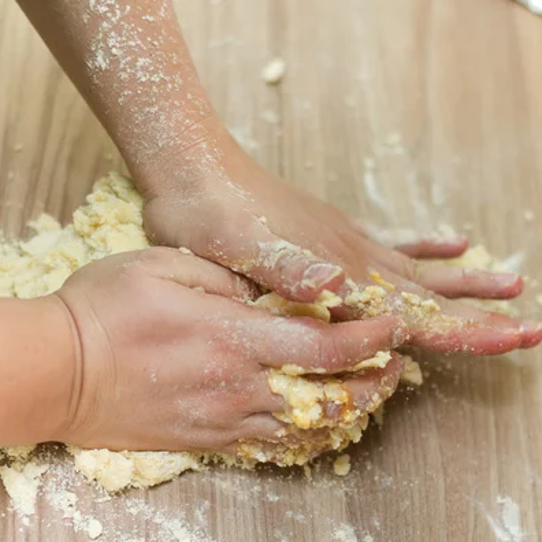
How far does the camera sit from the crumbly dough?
0.520 m.
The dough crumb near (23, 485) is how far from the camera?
0.500 m.
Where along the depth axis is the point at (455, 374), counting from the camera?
0.559 m.
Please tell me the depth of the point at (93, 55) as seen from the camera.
0.512 m.
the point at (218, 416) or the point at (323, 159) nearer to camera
The point at (218, 416).
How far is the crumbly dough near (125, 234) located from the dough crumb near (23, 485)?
0.112 m.
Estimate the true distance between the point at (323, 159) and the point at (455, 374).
0.128 m.
